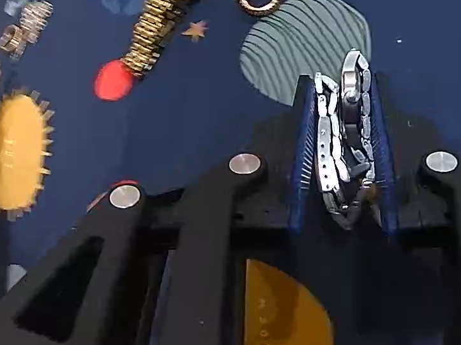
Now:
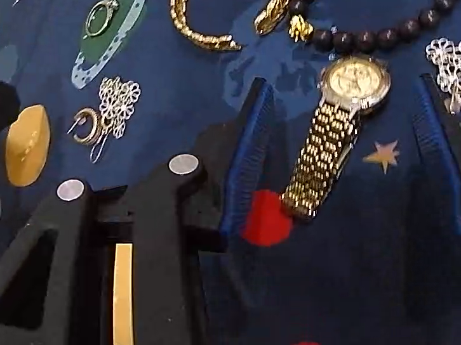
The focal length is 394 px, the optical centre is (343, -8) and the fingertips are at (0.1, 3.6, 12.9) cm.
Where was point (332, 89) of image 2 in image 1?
out of view
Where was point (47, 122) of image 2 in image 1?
out of view
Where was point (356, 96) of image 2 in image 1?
out of view
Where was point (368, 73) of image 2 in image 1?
out of view
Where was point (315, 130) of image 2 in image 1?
[147, 9]
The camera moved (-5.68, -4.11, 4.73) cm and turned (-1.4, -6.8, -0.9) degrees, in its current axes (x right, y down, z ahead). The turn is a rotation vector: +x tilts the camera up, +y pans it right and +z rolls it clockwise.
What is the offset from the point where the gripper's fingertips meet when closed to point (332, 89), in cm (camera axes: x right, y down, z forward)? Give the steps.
Match in image 1: out of view, so can't triangulate
Depth by eye: about 12.2 cm
Right of the camera = (x - centre x) * depth / focal length = (332 - 343) * 12.2 / 394 = -0.3 cm
Down from the camera = (y - centre y) * depth / focal length = (89 - (-8)) * 12.2 / 394 = 3.0 cm
Offset = (right, down, depth) - fingertips = (-0.3, 3.0, 12.2) - (0.1, 3.6, 12.9) = (-0.4, -0.6, -0.7) cm
Between the fingers? yes
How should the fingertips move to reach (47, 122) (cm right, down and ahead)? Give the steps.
Match in image 1: out of view, so can't triangulate
Depth by eye: about 15.2 cm
Right of the camera: about -15.2 cm
Down from the camera: about 6.7 cm
Offset = (right, down, depth) - fingertips = (-15.2, 6.7, 15.2) - (0.1, 3.6, 12.9) = (-15.3, 3.1, 2.3) cm
Between the fingers? no
